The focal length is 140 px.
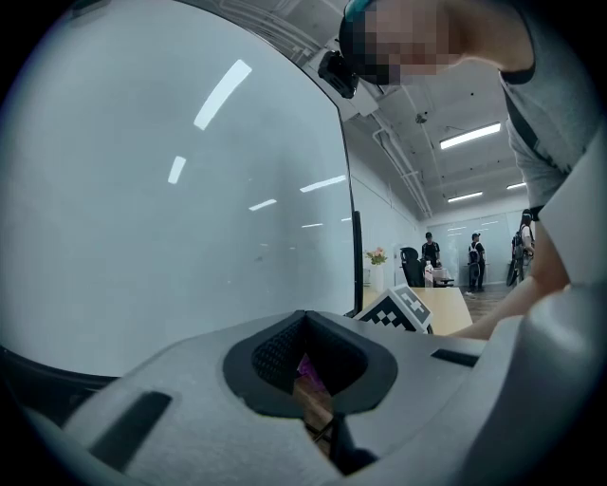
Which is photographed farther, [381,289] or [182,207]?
[381,289]

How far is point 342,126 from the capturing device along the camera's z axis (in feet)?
1.75

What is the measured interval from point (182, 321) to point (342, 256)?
1.155 ft

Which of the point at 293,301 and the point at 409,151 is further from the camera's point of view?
the point at 409,151

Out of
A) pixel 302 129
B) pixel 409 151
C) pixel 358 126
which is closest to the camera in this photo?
pixel 302 129

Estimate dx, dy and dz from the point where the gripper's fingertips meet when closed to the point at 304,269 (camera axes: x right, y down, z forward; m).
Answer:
(-0.001, 0.004, 0.154)

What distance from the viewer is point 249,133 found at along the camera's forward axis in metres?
0.20

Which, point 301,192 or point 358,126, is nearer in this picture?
point 301,192

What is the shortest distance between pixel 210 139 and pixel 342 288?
40.8 centimetres

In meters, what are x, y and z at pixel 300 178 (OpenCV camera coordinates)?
(-0.002, -0.123, 0.284)

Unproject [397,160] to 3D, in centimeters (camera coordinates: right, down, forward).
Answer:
(175.6, -140.9, 213.4)

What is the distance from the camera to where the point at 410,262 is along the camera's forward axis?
1365mm

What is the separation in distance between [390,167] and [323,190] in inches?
143.79

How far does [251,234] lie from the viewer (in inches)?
7.71

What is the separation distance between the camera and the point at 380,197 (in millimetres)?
2340

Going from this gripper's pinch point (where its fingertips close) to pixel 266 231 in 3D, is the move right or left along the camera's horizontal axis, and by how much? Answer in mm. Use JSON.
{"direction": "left", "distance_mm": 61}

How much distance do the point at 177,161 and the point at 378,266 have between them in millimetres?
1211

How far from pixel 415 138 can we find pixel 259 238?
4.20 meters

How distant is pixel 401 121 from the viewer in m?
2.03

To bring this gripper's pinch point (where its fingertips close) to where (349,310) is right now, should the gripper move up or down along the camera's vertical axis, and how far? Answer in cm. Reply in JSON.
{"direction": "down", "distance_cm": 15.2}

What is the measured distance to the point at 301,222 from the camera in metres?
0.27

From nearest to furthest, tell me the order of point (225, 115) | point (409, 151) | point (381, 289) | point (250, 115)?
point (225, 115)
point (250, 115)
point (381, 289)
point (409, 151)

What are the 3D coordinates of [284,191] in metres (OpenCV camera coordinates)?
(-0.031, -0.084, 0.248)

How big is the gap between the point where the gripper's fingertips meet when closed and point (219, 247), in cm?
12.7

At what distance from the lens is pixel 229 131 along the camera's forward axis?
0.18 m

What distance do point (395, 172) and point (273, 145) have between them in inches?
155.98

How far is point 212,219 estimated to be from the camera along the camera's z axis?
0.522 feet
